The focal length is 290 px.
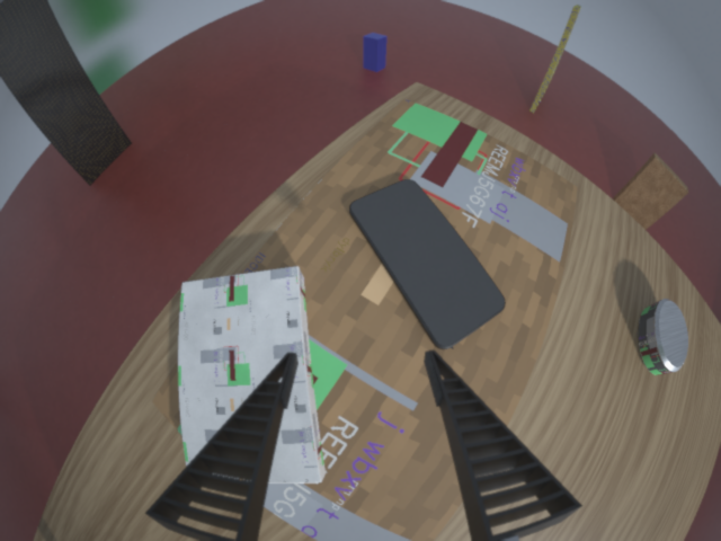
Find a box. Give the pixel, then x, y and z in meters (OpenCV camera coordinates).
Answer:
(239, 355), at (-0.088, 0.062, 0.189)

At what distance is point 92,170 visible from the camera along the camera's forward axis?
1307 mm

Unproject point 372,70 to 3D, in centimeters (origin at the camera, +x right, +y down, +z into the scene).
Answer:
(8.3, -140.2, 166.6)

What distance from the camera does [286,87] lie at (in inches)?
63.16

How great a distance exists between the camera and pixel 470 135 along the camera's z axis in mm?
316

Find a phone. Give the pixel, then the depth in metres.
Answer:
[428,262], 0.236 metres

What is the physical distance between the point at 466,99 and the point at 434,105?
1.598 metres

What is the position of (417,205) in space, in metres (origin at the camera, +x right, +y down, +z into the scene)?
(0.053, -0.061, 0.260)

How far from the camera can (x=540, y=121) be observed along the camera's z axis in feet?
4.903

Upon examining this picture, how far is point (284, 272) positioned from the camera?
21.6 cm

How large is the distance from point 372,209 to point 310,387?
0.162 meters

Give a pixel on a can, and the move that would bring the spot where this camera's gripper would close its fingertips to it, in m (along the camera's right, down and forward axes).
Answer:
[662, 337], offset (0.315, 0.025, 0.030)

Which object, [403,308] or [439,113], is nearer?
[403,308]

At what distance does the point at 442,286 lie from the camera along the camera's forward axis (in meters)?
0.227

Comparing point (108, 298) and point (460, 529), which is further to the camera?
point (108, 298)

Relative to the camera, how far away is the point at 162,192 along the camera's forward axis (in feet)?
4.136

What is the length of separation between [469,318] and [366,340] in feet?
0.276

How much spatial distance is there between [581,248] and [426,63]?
2.170 meters

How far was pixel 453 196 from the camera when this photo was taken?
0.901ft

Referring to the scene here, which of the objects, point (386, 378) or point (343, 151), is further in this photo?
point (343, 151)
